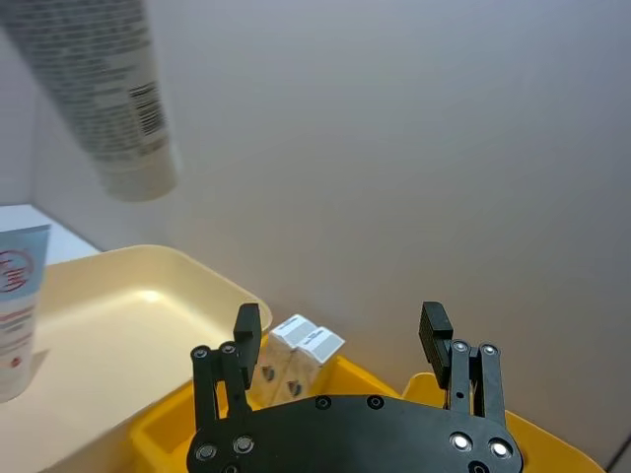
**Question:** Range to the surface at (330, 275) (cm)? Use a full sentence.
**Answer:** The camera is separated from the surface at (330, 275) by 48.2cm.

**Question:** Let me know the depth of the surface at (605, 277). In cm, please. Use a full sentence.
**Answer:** The range from the camera to the surface at (605, 277) is 34.9cm.

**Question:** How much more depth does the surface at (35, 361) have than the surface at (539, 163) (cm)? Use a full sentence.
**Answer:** The difference in camera distance, the surface at (35, 361) minus the surface at (539, 163), is 7.0cm.

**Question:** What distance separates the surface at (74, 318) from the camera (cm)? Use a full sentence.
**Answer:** From the viewpoint of this photo, the surface at (74, 318) is 50.1cm away.

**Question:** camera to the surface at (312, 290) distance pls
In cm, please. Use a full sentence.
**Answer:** The image puts the surface at (312, 290) at a depth of 49.8cm.

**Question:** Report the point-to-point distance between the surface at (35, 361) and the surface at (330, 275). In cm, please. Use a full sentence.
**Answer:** The distance of the surface at (35, 361) from the surface at (330, 275) is about 34.8cm.

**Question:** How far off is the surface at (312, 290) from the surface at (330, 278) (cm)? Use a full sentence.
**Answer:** A straight line from the surface at (330, 278) to the surface at (312, 290) would be 3.3cm long.

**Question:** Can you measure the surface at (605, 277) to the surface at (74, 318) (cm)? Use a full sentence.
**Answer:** The surface at (605, 277) and the surface at (74, 318) are 60.3cm apart.

